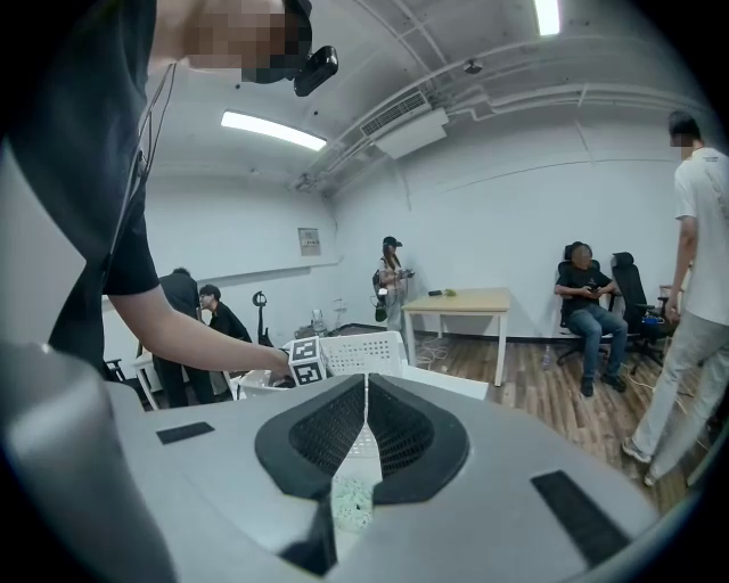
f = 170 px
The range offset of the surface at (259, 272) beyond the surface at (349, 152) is 0.3 metres.
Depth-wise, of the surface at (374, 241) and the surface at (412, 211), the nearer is the surface at (412, 211).
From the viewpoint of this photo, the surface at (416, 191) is 2.4 metres away.
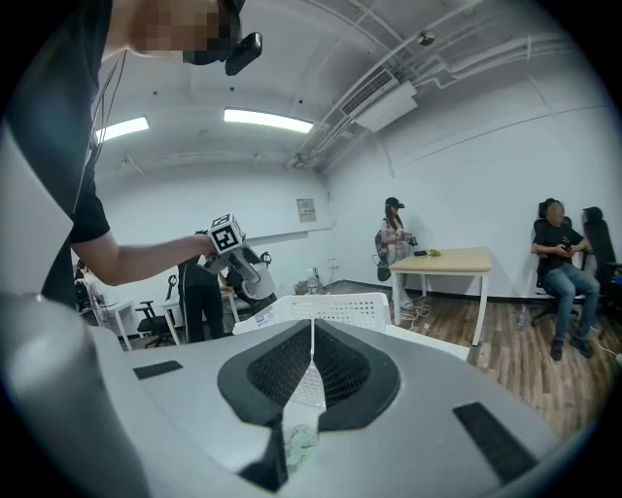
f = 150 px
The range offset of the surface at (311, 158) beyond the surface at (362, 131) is 0.7 metres.
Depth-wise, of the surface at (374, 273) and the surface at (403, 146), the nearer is the surface at (403, 146).
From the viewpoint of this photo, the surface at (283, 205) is 3.1 metres away.
